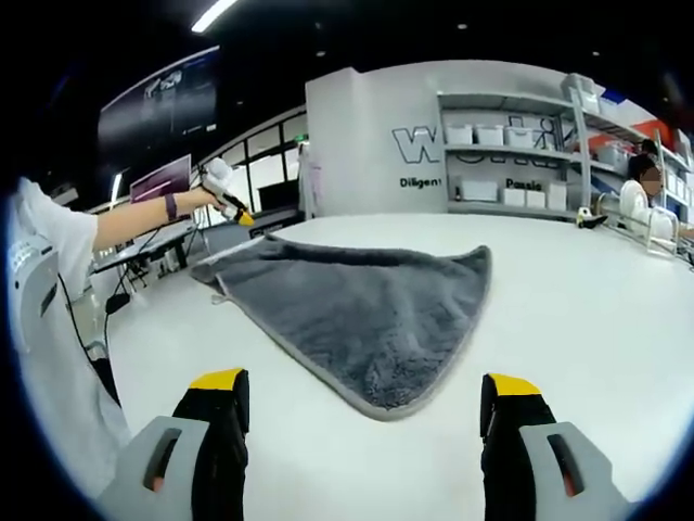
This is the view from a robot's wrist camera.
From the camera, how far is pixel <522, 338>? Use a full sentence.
From the lens, pixel <522, 338> is about 0.19 metres away.
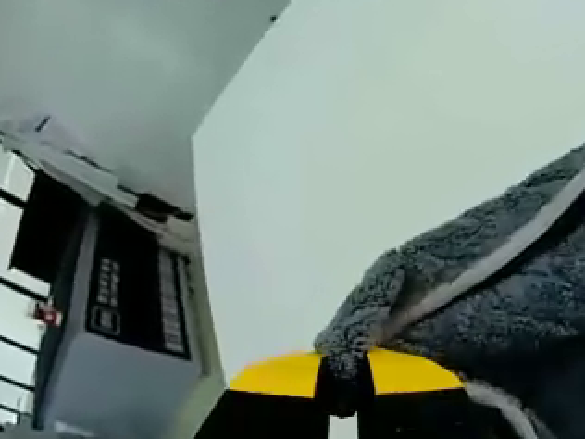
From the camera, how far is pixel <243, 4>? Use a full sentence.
From the lens, pixel <243, 4> is about 2.06 metres away.
